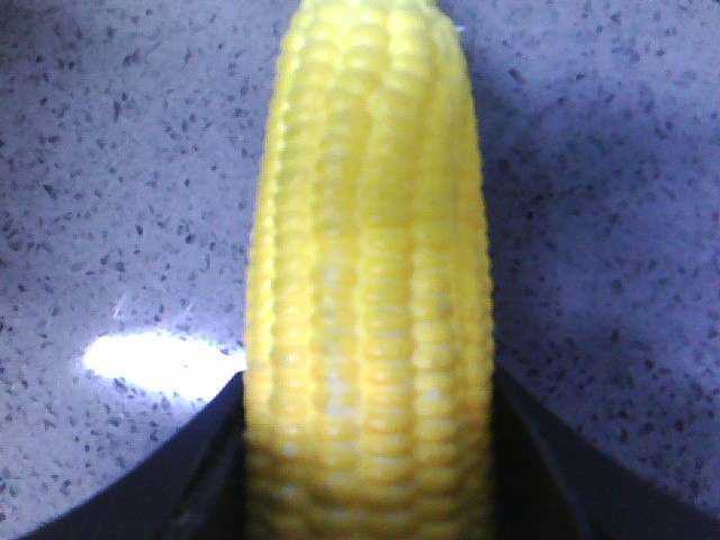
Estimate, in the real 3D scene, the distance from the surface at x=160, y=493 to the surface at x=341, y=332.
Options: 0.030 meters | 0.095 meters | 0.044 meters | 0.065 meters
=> 0.030 meters
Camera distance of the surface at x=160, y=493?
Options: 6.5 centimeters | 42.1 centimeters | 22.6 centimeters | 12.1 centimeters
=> 6.5 centimeters
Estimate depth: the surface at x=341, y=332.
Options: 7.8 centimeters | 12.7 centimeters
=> 7.8 centimeters
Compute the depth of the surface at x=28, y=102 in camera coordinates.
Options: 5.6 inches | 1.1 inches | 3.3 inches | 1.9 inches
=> 5.6 inches
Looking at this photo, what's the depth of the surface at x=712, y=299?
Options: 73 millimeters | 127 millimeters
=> 127 millimeters
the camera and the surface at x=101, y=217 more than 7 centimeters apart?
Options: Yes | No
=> Yes
